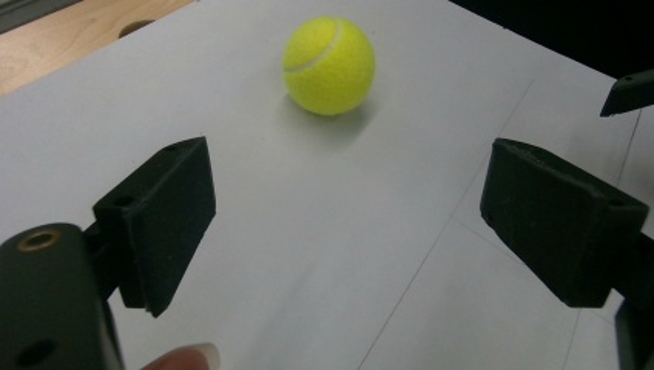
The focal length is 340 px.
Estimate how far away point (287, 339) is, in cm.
17.7
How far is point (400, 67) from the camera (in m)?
0.305
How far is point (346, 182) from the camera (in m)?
0.233
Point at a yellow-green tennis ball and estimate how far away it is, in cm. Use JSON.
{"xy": [327, 53], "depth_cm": 21.0}
